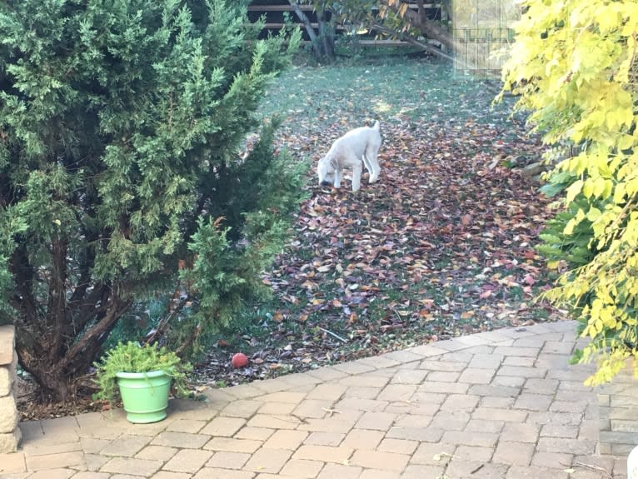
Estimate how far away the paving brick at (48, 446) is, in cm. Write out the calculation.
Opposite edges: (23, 450), (79, 442)
Real size ≈ 27.6 cm
Size in the image = √((79 − 23)² + (450 − 442)²) = 57 px
Focal length ≈ 800 px
Depth = focal length × real size / size in the image = 800 × 27.6 / 57 = 387.4 cm
